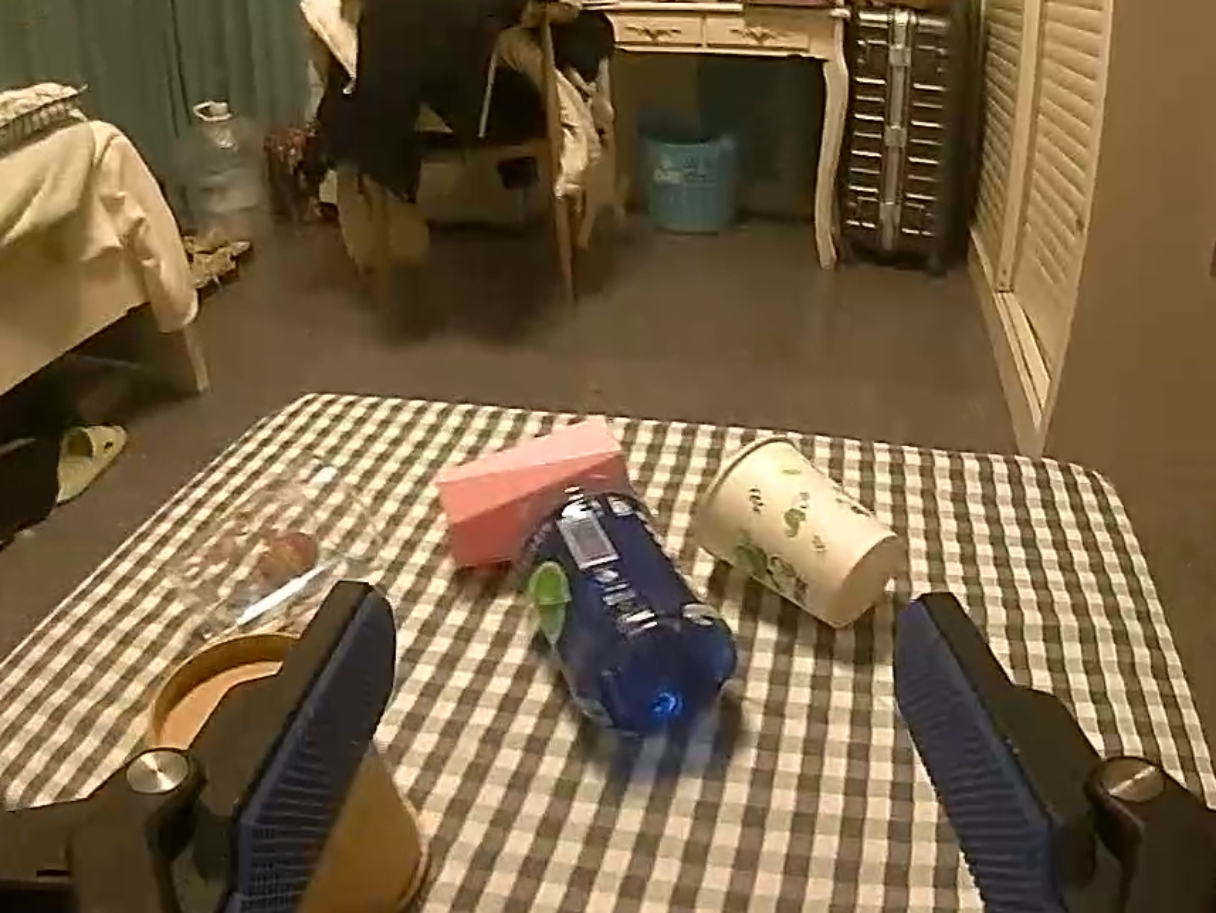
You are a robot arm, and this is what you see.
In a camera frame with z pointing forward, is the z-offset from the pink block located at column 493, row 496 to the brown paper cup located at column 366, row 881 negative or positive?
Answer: negative
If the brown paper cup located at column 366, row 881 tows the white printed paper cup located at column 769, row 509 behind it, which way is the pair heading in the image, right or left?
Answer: left
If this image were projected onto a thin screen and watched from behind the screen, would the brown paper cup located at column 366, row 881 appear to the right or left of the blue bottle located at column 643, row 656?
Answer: right
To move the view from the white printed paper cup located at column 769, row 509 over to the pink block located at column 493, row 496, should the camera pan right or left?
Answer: left
